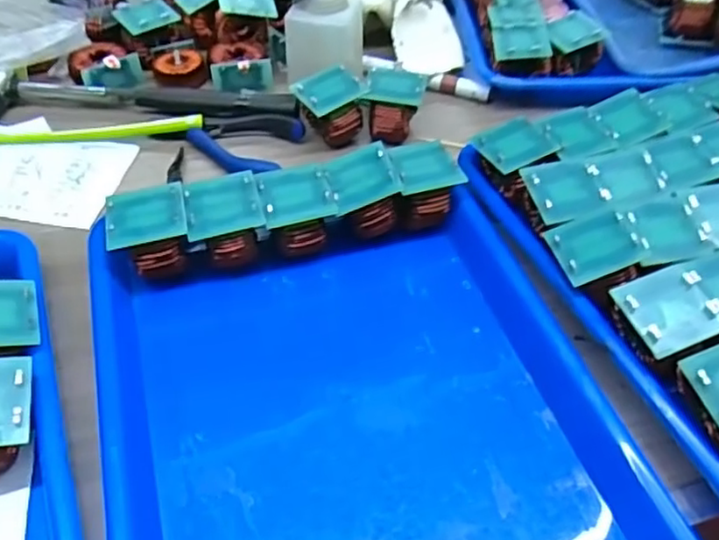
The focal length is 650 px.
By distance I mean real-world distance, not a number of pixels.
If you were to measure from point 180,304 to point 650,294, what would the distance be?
0.274 m

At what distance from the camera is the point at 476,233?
0.427 meters

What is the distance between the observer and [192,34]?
607 millimetres

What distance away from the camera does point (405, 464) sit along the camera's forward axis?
1.118 feet

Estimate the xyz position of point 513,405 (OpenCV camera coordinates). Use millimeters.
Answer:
(86, 76, 363)

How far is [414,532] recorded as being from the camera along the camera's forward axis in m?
0.316

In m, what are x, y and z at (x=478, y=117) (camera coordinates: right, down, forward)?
(0.107, -0.137, 0.585)

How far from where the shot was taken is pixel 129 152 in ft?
1.710

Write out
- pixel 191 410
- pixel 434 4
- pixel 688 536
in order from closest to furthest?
pixel 688 536
pixel 191 410
pixel 434 4

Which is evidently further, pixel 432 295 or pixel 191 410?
pixel 432 295

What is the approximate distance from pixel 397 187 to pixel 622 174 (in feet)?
0.493

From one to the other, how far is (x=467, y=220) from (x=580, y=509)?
19.3 centimetres

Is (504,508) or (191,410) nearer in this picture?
(504,508)

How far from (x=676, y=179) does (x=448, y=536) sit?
278 mm

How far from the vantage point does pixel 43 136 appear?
1.732 ft

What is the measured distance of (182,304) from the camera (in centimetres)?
40.2

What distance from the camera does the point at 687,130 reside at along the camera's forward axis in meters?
0.469

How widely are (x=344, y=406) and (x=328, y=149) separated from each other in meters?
0.240

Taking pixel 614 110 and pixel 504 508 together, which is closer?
pixel 504 508

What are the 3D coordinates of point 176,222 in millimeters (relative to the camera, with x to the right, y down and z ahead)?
(-110, -29, 392)

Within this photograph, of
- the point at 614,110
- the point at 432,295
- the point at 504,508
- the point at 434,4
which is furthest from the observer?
the point at 434,4

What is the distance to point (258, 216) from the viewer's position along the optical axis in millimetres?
401

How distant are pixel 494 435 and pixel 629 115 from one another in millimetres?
268
